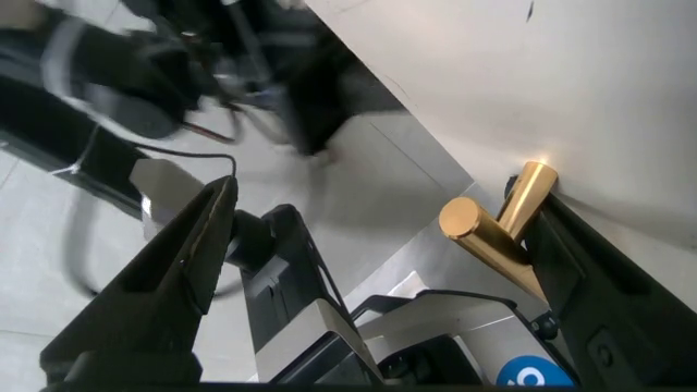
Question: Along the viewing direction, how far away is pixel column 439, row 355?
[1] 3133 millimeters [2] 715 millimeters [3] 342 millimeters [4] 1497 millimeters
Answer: [2] 715 millimeters

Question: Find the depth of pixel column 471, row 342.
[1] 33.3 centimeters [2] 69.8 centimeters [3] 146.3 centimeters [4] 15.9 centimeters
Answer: [2] 69.8 centimeters

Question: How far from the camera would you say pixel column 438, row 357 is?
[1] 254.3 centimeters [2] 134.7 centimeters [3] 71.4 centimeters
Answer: [3] 71.4 centimeters

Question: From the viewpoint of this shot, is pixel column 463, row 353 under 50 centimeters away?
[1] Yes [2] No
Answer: [2] No

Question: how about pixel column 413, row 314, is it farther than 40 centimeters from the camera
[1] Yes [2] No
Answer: [1] Yes

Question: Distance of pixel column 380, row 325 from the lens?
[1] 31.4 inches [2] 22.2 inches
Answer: [1] 31.4 inches

